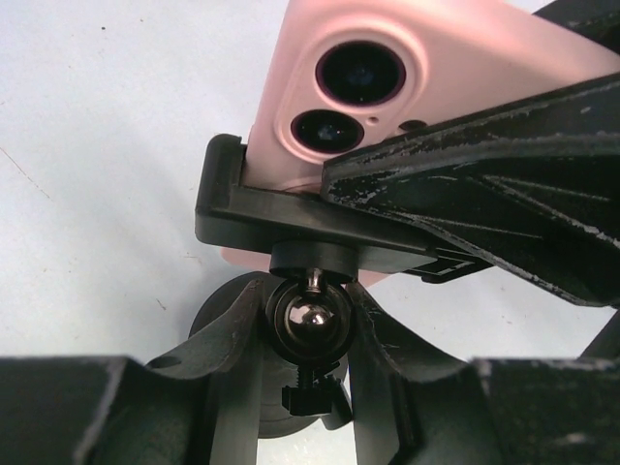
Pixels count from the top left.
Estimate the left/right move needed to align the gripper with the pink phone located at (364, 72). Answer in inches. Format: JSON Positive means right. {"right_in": 0.5}
